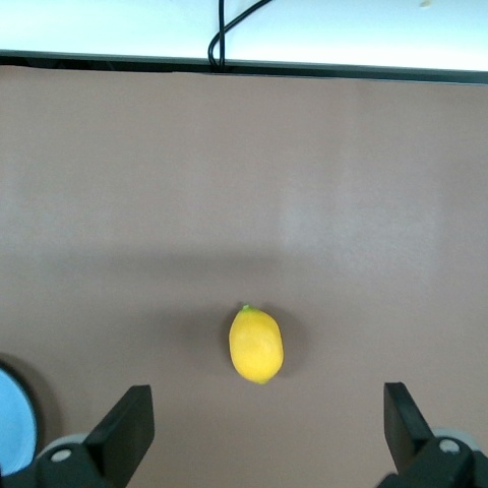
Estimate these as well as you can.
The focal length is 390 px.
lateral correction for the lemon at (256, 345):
Left
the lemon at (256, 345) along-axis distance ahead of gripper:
0.265 meters
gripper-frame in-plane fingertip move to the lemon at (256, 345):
Left: 0.030 meters / down: 0.082 meters
